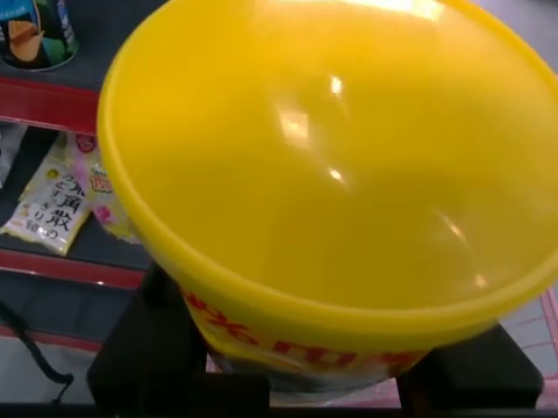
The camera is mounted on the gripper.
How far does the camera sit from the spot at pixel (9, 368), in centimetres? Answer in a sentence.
The spot at pixel (9, 368) is at a depth of 98.7 cm.
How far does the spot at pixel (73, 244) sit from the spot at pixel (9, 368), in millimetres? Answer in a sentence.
The Euclidean distance from the spot at pixel (9, 368) to the spot at pixel (73, 244) measures 600 mm.
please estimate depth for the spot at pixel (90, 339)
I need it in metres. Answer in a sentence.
The spot at pixel (90, 339) has a depth from the camera of 0.957 m.
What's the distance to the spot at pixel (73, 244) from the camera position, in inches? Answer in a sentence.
From where the picture was taken, the spot at pixel (73, 244) is about 26.4 in away.
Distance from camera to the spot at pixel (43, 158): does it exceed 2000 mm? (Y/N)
N
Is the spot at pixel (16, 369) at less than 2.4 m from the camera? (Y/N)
Y
